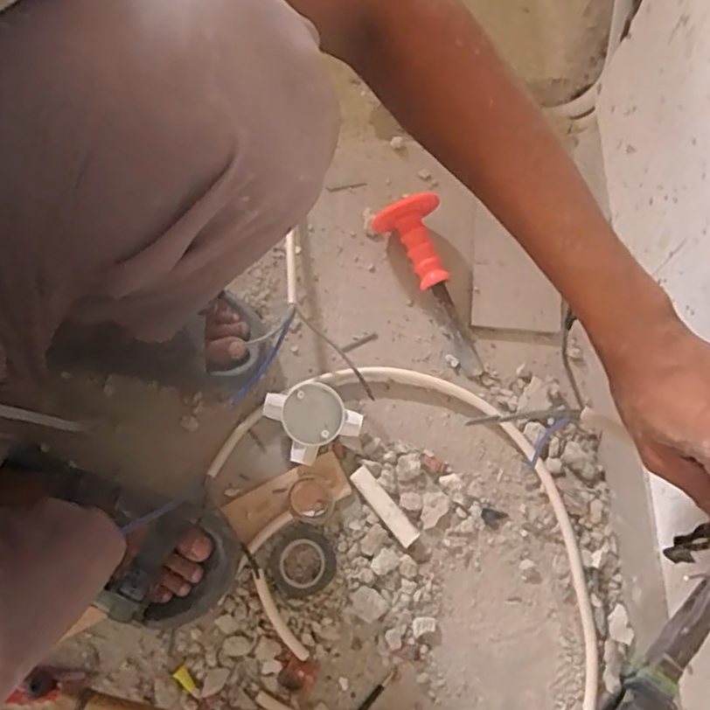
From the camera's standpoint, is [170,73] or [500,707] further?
[500,707]

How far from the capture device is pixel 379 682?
55.6cm

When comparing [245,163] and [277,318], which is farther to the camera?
[277,318]

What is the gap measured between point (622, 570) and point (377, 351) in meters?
0.321

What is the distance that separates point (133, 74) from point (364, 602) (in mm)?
493

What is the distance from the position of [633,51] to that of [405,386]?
1.234 ft

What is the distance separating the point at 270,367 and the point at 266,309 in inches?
2.69

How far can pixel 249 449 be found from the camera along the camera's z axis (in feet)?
2.048

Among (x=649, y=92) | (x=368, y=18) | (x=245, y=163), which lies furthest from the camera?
(x=649, y=92)

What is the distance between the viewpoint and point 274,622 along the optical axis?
56.2 centimetres

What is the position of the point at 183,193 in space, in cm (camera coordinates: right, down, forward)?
(-7.2, -6.8, 24.9)

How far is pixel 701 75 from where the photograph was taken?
1.358 feet

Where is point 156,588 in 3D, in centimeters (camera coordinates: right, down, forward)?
(-18.1, 21.4, 54.1)

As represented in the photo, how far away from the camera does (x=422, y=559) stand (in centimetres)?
58.3

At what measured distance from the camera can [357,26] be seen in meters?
0.329

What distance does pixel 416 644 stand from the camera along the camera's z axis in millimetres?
561

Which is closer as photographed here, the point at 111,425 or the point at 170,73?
the point at 170,73

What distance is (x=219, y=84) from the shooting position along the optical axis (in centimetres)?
21.8

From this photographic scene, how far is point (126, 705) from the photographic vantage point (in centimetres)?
50.3

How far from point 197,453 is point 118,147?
1.423 feet

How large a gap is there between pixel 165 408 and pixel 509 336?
381 mm

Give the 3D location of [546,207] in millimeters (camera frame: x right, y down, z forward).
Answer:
(109, -84, 336)

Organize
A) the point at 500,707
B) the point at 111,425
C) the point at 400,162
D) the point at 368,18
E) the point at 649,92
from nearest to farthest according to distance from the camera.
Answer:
the point at 368,18 < the point at 649,92 < the point at 500,707 < the point at 111,425 < the point at 400,162
